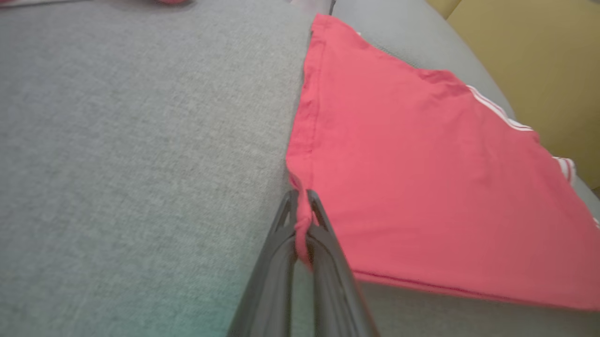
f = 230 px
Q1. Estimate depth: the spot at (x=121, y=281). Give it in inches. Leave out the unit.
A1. 3.8

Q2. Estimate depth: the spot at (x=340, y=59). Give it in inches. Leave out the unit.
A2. 9.9

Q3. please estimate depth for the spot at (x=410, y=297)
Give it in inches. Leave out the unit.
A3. 5.6

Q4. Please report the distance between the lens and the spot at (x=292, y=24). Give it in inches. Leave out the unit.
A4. 10.7

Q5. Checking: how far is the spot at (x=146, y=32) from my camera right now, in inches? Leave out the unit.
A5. 6.6

